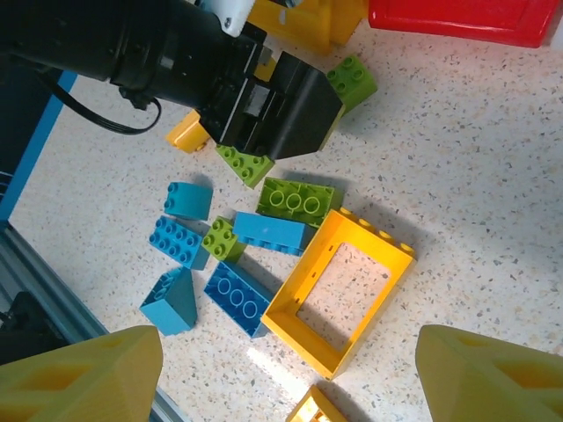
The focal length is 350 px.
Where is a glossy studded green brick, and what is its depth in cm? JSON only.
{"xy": [353, 83], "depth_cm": 27.5}
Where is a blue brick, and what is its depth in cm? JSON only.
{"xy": [233, 289], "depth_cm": 28.4}
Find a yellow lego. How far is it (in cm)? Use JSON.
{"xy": [340, 228], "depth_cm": 25.5}
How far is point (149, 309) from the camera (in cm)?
30.1
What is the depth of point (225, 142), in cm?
20.2
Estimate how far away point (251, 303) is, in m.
0.28
